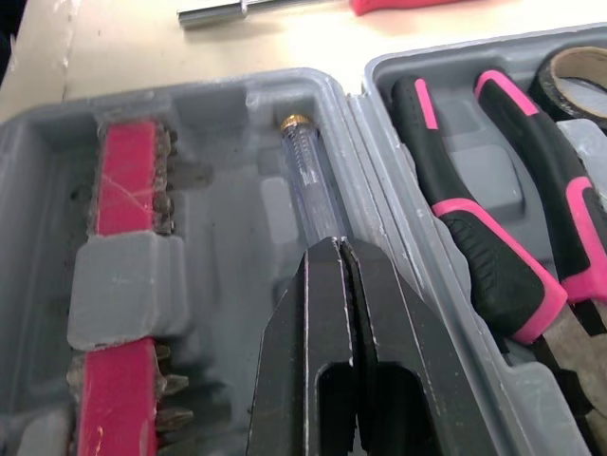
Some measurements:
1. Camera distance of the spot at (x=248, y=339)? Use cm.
The camera is 9.9 cm from the spot at (x=248, y=339).
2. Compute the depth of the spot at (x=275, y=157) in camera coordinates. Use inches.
Estimated at 5.0 in.
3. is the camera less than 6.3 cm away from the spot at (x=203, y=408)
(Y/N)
N
